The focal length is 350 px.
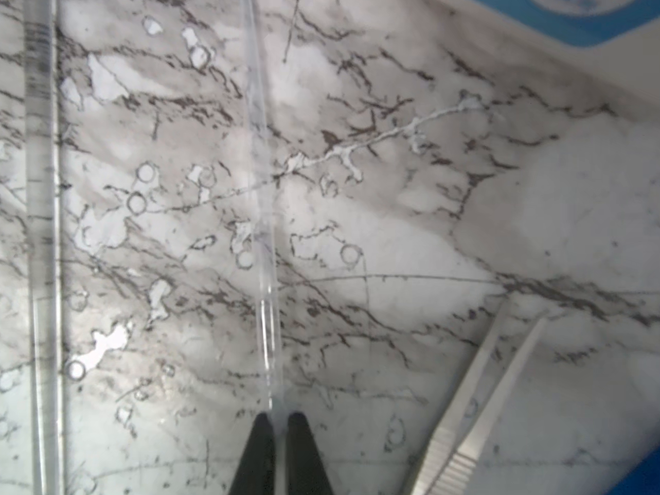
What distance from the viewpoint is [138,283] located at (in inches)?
3.51

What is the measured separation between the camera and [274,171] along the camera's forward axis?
9.2 centimetres

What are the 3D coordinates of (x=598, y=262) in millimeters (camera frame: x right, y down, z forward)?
(73, 4, 109)

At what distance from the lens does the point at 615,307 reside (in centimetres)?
11.1

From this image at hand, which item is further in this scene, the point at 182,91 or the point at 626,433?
the point at 626,433

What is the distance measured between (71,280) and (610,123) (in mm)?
153

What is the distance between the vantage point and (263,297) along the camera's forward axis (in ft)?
0.311

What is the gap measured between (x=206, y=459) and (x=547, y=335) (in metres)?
0.102

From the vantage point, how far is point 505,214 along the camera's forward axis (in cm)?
10.3

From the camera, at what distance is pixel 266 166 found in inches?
3.62

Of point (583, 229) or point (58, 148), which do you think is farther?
point (583, 229)

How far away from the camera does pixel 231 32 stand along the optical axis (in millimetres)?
87

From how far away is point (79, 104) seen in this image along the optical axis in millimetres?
83

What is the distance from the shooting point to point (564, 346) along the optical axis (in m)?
0.109

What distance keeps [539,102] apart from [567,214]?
3.0 centimetres

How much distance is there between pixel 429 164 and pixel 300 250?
4.2 centimetres

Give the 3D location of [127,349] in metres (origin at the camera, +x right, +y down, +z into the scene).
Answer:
(-0.057, 0.027, 0.090)

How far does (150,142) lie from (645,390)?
154 mm

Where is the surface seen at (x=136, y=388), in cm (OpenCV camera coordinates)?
(-5.5, 3.7, 9.2)

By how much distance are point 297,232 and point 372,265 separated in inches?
0.89
